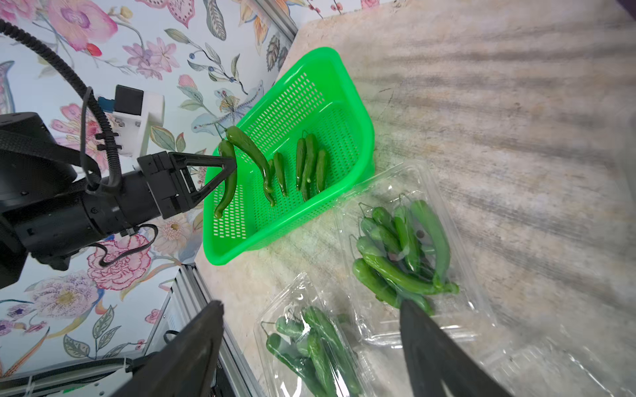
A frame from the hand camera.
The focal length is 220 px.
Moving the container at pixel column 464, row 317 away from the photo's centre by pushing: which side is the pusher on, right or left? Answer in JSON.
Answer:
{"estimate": "left"}
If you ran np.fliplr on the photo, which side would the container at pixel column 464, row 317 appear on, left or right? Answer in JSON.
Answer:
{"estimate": "left"}
